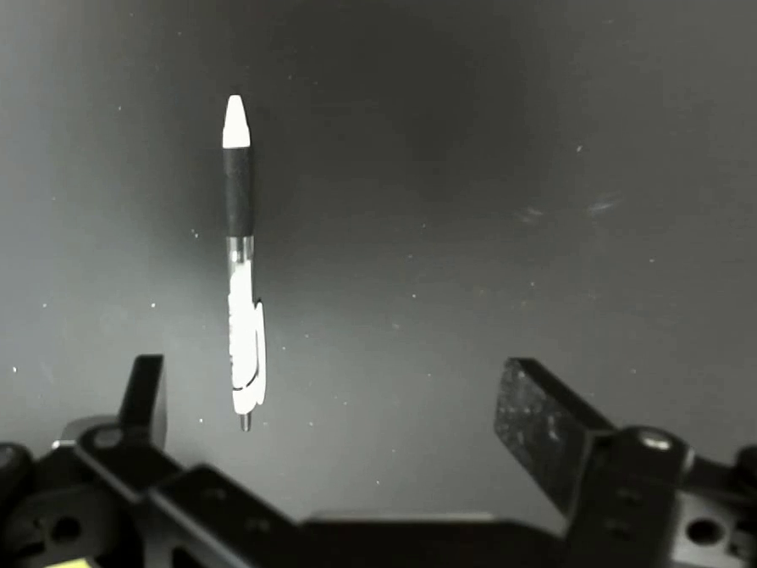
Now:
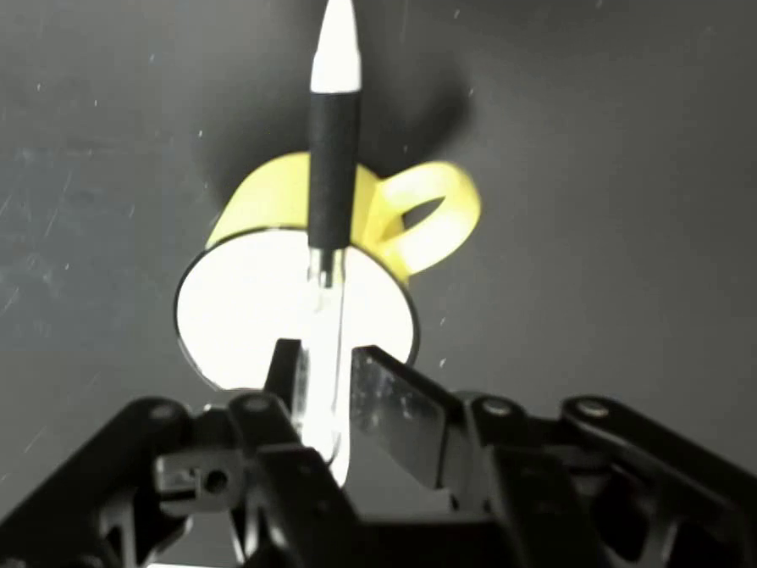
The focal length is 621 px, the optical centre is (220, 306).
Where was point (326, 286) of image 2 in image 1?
moved
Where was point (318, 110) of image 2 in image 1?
moved
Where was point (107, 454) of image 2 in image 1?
on the gripper
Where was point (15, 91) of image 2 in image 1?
out of view
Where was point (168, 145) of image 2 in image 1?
out of view
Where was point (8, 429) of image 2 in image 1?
out of view
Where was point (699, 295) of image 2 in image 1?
out of view
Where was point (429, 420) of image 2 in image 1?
on the gripper
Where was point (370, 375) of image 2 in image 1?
on the gripper
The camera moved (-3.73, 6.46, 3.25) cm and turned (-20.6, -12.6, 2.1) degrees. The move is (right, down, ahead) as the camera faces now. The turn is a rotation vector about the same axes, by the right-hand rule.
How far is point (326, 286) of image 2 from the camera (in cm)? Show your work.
Match in image 1: it moved, so can't triangulate
Estimated depth ≈ 15.4 cm
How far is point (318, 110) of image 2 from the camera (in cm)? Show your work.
Match in image 1: it moved, so can't triangulate
Estimated depth ≈ 13.6 cm
